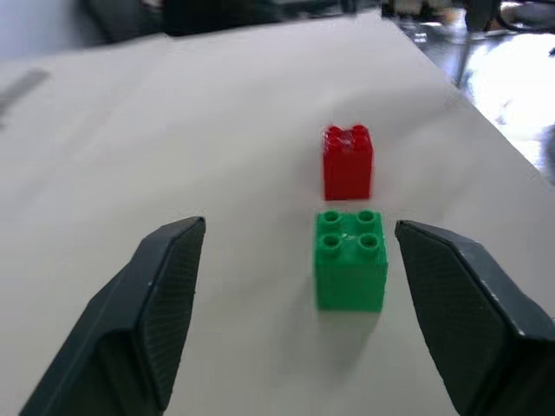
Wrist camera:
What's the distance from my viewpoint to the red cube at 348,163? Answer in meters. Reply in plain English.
0.226 meters, roughly.
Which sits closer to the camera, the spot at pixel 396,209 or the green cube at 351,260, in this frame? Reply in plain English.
Should be the green cube at 351,260.
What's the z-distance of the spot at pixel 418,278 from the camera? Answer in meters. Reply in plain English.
Around 0.090 meters.
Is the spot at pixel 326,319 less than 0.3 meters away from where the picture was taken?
yes
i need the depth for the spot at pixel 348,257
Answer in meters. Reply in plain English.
It's 0.154 meters away.
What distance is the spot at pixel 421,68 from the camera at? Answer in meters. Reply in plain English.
It's 0.411 meters away.
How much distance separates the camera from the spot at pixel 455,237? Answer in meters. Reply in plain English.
I'd estimate 0.079 meters.
